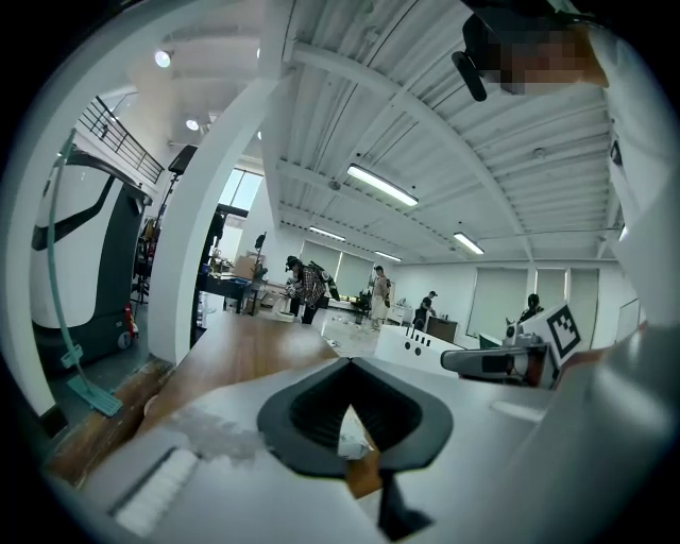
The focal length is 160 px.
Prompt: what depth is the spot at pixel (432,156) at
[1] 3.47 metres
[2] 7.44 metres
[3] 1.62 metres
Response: 3

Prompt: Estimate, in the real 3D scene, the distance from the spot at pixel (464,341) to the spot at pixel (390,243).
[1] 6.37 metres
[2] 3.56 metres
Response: 2

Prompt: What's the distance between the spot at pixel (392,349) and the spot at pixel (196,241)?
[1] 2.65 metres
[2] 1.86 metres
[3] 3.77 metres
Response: 1

